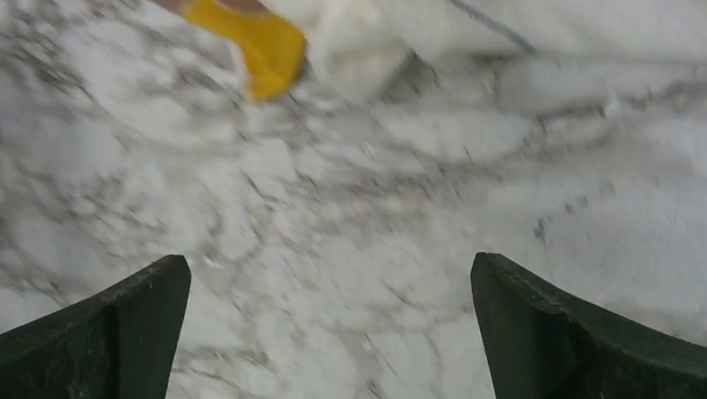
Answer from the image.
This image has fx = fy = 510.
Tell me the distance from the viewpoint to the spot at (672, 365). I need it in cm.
~6.6 cm

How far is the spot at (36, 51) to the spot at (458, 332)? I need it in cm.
~39.3 cm

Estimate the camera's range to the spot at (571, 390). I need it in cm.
~8.5 cm

